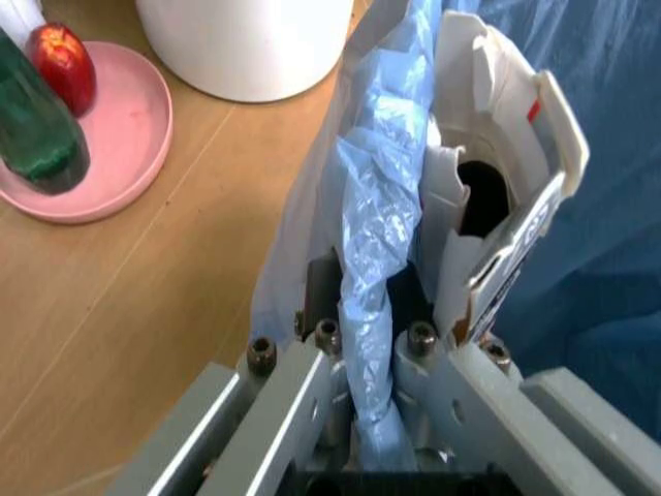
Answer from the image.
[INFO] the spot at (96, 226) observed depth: 16 in.
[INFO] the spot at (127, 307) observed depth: 15 in.
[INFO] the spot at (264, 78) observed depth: 18 in.
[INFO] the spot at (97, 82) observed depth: 18 in.
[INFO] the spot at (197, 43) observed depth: 17 in.
